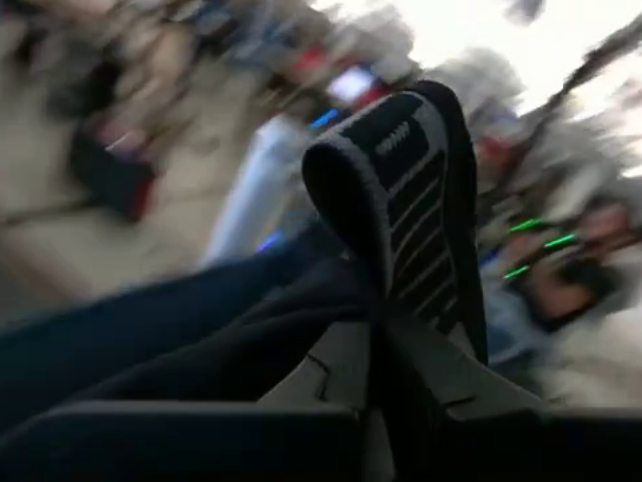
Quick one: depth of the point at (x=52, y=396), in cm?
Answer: about 23.5 cm
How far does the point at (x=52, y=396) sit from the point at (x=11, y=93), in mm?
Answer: about 3741 mm
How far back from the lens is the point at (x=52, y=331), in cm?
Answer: about 22.6 cm
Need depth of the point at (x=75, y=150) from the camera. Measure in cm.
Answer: about 242.7 cm
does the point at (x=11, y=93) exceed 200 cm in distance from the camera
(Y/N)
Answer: Y
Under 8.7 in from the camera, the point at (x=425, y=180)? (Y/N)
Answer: Y
